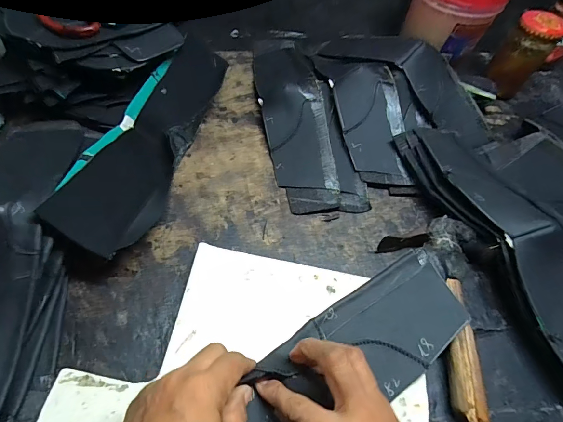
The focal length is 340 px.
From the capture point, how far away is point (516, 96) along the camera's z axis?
0.586m

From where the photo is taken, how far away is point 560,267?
0.359 meters

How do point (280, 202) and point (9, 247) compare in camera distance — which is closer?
point (9, 247)

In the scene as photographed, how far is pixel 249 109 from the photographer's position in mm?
494

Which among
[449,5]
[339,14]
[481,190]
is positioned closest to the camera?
[481,190]

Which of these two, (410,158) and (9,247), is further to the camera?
(410,158)

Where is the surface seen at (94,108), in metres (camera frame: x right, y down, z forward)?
(-0.243, -0.134, 0.426)

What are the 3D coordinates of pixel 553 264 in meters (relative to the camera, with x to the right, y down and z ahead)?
(0.260, 0.051, 0.358)

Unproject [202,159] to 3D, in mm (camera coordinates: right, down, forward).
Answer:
(-103, -67, 434)

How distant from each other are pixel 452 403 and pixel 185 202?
1.066ft

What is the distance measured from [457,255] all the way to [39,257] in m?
0.393

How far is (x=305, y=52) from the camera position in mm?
570

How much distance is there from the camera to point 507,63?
1.755 feet

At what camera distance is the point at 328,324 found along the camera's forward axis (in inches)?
12.22

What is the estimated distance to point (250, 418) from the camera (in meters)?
0.261

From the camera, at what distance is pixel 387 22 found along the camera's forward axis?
24.05 inches

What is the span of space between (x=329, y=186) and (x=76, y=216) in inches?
10.76

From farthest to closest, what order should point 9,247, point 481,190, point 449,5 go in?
point 449,5
point 481,190
point 9,247

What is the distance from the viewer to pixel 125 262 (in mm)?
340

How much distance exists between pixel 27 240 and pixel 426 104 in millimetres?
491

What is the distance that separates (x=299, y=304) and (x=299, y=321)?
16 millimetres

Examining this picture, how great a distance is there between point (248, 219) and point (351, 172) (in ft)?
0.473

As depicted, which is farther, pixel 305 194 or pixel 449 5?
pixel 449 5
